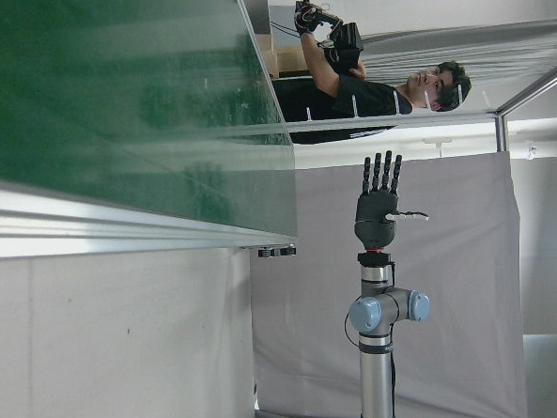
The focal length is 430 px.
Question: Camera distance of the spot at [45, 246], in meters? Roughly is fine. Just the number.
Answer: 0.13

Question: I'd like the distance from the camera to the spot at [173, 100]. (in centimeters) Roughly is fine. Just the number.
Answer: 25

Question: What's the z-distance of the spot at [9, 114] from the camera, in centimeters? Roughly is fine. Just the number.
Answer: 12

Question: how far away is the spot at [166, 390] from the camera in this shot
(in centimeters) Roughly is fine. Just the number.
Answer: 76

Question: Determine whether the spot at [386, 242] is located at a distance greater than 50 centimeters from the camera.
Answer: yes

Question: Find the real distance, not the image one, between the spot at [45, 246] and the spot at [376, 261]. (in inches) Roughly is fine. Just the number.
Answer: 43

